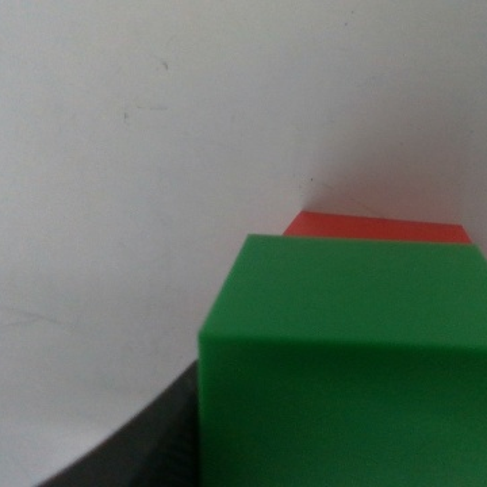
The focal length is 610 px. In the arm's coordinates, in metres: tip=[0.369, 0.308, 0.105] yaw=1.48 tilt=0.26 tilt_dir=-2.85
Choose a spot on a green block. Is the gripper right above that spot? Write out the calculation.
Green block: pixel (371, 365)
Going straight down, the gripper lands at: (352, 411)
Gap right in the image ≈ 0.004 m
Gap up in the image ≈ 0.017 m
Image right, in the arm's axes = (cos(yaw), sin(yaw)) = (cos(1.48), sin(1.48)) = (0.091, 0.996)
Image up, in the arm's axes = (-sin(yaw), cos(yaw)) = (-0.996, 0.091)
Move = gap right * image right + gap up * image up = 0.004 * (0.091, 0.996) + 0.017 * (-0.996, 0.091) = (-0.017, 0.006) m
Goal = tip + move = (0.369, 0.308) + (-0.017, 0.006) = (0.352, 0.314) m
Distance to move = sqrt((-0.017)^2 + 0.006^2) = 0.018 m
Lined up (within 0.02 m)? 0.018 < 0.02, so yes
